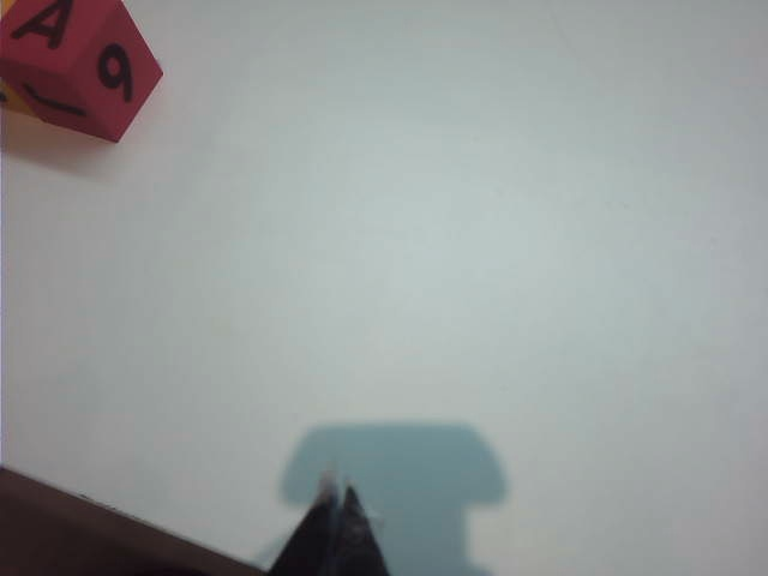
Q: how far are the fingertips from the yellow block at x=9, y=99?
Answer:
308 millimeters
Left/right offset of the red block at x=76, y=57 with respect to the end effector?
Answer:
left 140 millimeters
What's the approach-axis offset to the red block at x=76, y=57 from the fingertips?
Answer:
205 millimeters
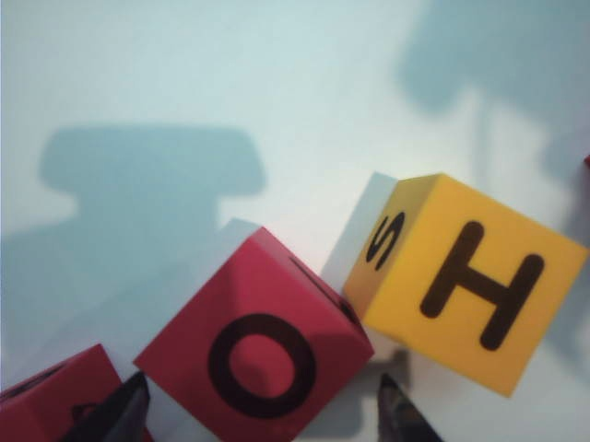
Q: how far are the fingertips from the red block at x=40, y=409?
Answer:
81 millimeters
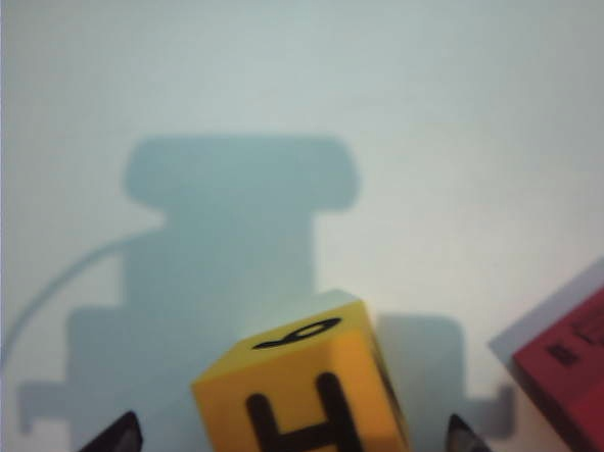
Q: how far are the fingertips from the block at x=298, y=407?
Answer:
21 millimeters
